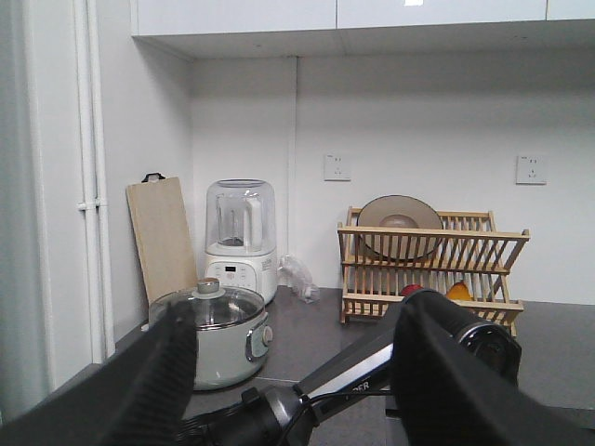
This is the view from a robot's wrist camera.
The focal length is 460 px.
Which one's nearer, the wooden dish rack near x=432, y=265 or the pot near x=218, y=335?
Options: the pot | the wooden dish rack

the pot

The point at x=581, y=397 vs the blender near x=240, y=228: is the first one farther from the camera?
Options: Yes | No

No

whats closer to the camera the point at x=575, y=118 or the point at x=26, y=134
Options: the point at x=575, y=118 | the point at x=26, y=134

the point at x=26, y=134

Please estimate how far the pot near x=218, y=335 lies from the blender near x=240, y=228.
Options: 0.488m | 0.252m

0.488m

